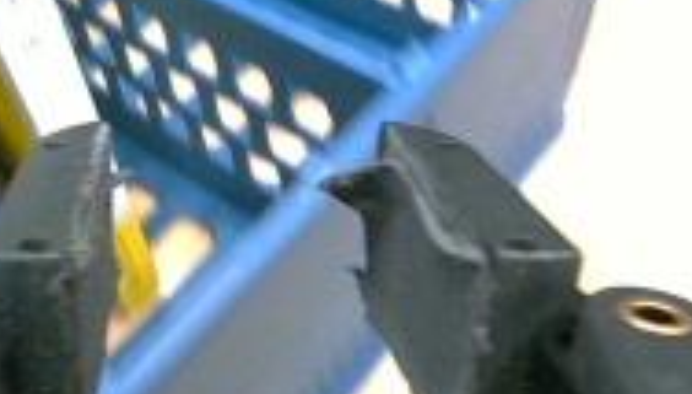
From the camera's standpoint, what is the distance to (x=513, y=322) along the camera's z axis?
0.266ft

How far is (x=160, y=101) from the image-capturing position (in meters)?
0.228

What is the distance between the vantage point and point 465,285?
8.3 centimetres

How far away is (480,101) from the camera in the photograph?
0.184 meters

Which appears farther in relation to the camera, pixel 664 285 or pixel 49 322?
pixel 664 285

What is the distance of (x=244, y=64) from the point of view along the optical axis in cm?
19.1

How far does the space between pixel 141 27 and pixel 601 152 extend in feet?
0.480

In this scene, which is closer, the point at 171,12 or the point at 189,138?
the point at 171,12

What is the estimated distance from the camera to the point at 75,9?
218 millimetres

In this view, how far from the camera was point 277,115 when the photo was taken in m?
0.199

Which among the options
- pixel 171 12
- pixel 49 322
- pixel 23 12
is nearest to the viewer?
pixel 49 322

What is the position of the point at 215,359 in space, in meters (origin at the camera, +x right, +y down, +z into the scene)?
(-0.022, 0.027, 0.134)

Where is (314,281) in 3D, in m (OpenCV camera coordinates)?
(-0.007, 0.016, 0.155)

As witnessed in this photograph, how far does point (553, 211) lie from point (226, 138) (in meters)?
0.100

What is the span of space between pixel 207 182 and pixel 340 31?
0.253 ft

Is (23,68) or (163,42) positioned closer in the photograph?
(23,68)

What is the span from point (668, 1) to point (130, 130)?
0.630 ft

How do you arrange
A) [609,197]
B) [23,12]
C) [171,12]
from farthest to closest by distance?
[609,197] > [171,12] > [23,12]

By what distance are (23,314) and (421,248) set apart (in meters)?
0.044

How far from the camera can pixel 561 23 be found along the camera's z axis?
8.09 inches

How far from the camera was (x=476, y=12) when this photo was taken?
16.1 centimetres

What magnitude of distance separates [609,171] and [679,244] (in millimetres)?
30

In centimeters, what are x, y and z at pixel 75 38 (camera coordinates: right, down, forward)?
(-8.1, -4.8, 22.9)
